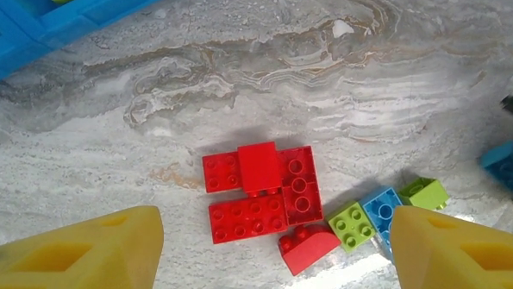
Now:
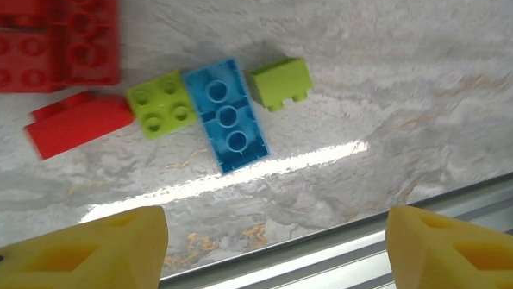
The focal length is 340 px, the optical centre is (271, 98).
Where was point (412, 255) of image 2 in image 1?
on the gripper
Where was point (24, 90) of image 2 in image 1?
[273, 231]
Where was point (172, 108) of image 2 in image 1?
[360, 228]
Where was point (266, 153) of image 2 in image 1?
hidden
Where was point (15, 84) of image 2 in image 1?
[266, 228]
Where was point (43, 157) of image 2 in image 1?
[294, 274]
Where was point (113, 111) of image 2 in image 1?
[329, 237]
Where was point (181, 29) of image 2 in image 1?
[348, 173]
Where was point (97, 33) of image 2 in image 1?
[308, 188]
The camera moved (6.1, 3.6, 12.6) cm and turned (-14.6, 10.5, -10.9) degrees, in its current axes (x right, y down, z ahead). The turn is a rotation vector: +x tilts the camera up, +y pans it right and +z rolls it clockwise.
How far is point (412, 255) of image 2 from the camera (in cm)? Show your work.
Match in image 1: it moves with the camera, so can't triangulate
Estimated depth ≈ 7.7 cm
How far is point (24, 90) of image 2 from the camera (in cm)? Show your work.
Match in image 1: (273, 231)
Lens distortion: small
Corrected for the turn = (273, 231) rotated by (14.6, -10.5, 10.9) degrees = (196, 133)
Disparity in x = 196 - 24 = 172 px
Pixels from centre = 196 - 271 = -75 px
Depth = (focal length * move right - pixels from centre * move ahead) / disparity = (340 * 6.1 - (-75) * 12.6) / 172 = (2074 - (-945)) / 172 = 3019 / 172 = 17.6 cm
